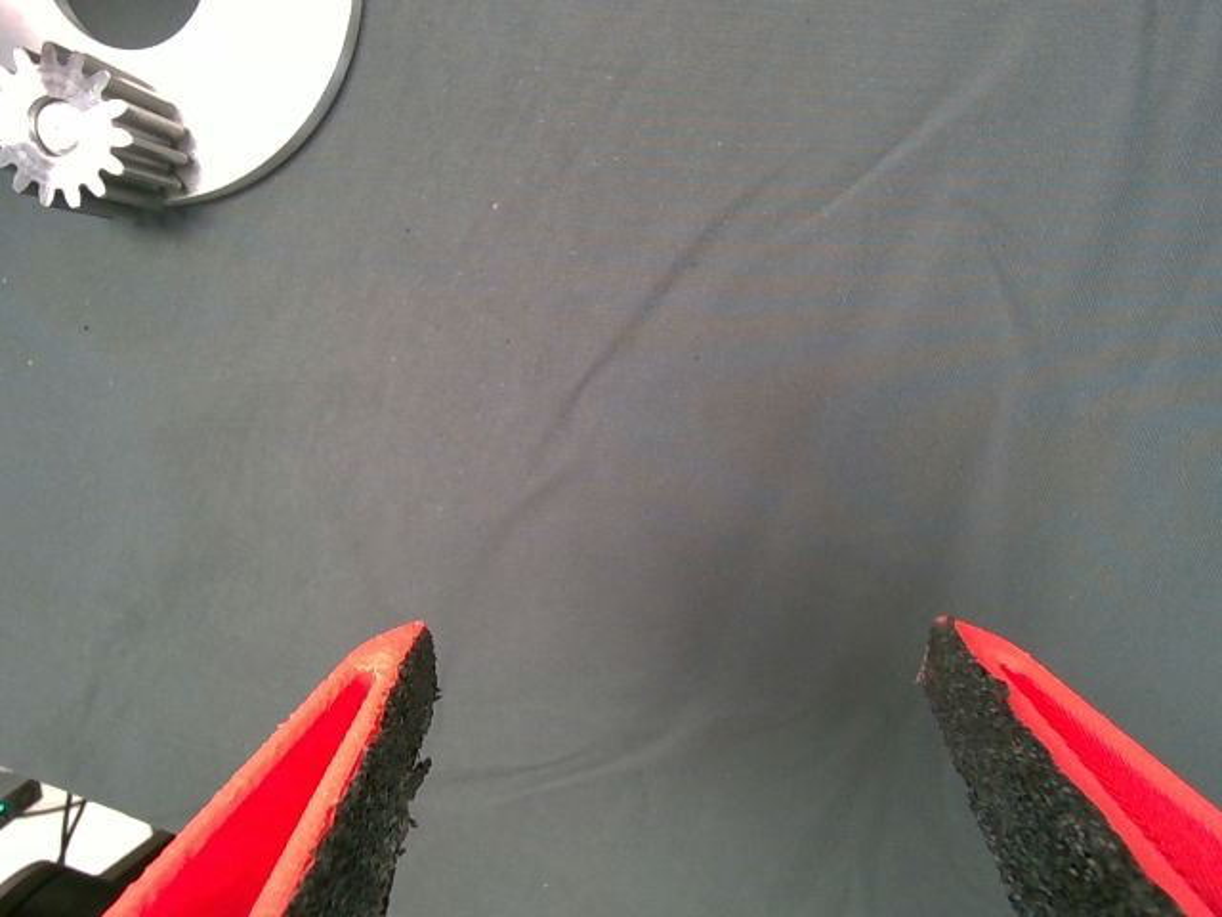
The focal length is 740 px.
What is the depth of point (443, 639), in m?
0.26
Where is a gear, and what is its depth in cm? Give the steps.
Position in the image: (83, 125)
Edges: (95, 62), (95, 199)
Apparent span = 199 - 62 = 137 px
Actual span ≈ 3.6 cm
Distance = focal length × actual span / apparent span = 740 × 3.6 / 137 = 19.4 cm
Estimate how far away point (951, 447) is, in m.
0.24
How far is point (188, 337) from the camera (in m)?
0.24
